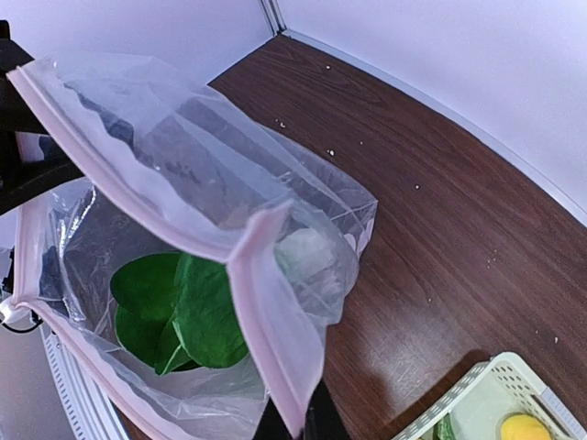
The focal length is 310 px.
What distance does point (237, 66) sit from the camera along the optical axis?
0.634 m

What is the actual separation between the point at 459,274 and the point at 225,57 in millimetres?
666

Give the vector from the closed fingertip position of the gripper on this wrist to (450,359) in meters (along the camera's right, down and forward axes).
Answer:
(0.173, 0.108, 0.210)

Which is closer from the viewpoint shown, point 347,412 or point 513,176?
point 347,412

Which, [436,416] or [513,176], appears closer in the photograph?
[436,416]

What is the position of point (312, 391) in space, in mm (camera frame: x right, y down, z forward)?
(4, 44, 70)

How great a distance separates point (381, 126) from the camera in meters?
0.464

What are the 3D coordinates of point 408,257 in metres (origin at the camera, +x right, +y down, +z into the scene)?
(0.137, 0.049, 0.369)

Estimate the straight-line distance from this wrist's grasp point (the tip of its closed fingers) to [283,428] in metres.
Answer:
0.032

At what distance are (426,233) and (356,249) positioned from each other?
0.309 ft

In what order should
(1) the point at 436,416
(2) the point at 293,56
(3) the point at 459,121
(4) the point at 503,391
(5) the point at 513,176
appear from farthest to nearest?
(2) the point at 293,56
(3) the point at 459,121
(5) the point at 513,176
(4) the point at 503,391
(1) the point at 436,416

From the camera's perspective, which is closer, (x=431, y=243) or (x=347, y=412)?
(x=347, y=412)

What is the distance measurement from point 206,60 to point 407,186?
53.4cm

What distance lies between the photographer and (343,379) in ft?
1.067

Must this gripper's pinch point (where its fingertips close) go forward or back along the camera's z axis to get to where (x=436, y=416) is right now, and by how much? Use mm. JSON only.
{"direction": "forward", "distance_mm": 125}

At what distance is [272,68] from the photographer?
0.595 metres

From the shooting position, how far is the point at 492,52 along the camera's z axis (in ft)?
1.038

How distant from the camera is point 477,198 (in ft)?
1.232

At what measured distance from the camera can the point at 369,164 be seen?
439mm

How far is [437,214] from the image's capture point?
38.2 cm

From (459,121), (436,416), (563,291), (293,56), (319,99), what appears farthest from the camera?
(293,56)

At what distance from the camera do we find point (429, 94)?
47.7cm

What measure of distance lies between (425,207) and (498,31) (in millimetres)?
257

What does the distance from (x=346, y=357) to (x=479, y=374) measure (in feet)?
0.512

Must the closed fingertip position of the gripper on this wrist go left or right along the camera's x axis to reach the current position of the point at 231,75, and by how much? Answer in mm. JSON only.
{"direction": "left", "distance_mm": 147}

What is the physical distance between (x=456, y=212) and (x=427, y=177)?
65 mm

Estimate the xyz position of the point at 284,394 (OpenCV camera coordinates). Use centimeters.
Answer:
(-0.3, 4.3, 6.8)
